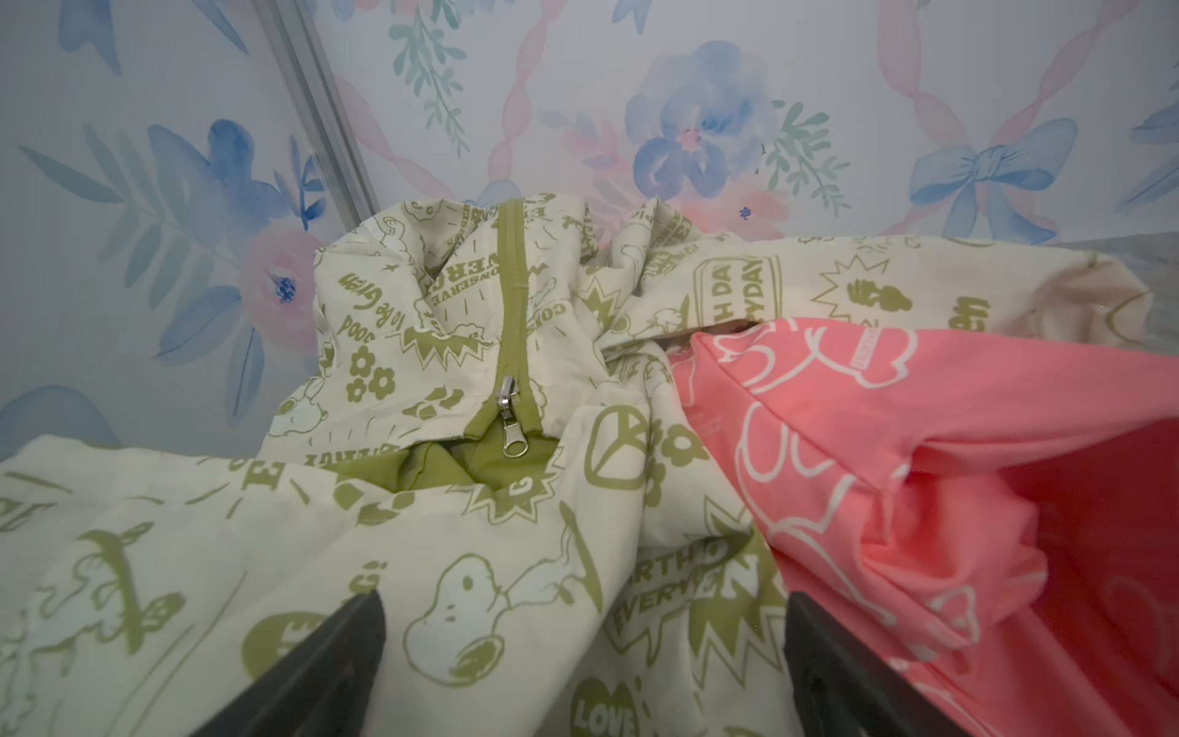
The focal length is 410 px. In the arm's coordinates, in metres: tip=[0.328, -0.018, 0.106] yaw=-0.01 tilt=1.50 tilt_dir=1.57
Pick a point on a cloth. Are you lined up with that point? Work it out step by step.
Cloth: at (952, 471)
Going straight down, the gripper lands at: (579, 628)
Offset right in the image ≈ 0.096 m
Offset up in the image ≈ 0.020 m
Image right, in the arm's axes = (cos(yaw), sin(yaw)) = (cos(-0.01), sin(-0.01)) = (1.000, -0.010)
Image up, in the arm's axes = (-sin(yaw), cos(yaw)) = (0.010, 1.000)
Move = offset right × image right + offset up × image up = 0.096 × (1.000, -0.010) + 0.020 × (0.010, 1.000) = (0.096, 0.019) m
Goal = tip + move = (0.328, -0.018) + (0.096, 0.019) = (0.424, 0.001) m
Length of the move = √(0.096² + 0.019²) = 0.098 m
Lined up (within 0.02 m)? 0.098 ≥ 0.02, so no
